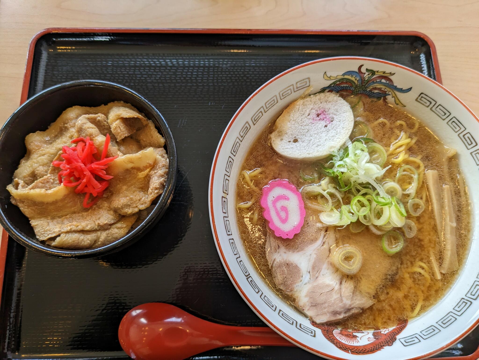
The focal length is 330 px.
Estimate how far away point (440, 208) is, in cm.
25.8
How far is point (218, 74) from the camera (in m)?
0.267
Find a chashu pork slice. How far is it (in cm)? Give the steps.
Location: (313, 276)
Endpoints: (268, 232), (351, 314)
Span in pixels = sqrt((351 - 268)^2 + (314 - 232)^2) = 117 px
Physical span: about 8.6 cm
Depth = focal length * physical span / span in pixels = 330 * 8.6 / 117 = 24.3 cm
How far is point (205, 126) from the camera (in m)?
0.259
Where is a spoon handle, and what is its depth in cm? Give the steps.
Location: (253, 336)
Endpoints: (223, 334), (295, 345)
Span in pixels = sqrt((295 - 223)^2 + (345 - 334)^2) = 73 px
Physical span: about 5.0 cm
Depth = focal length * physical span / span in pixels = 330 * 5.0 / 73 = 22.6 cm
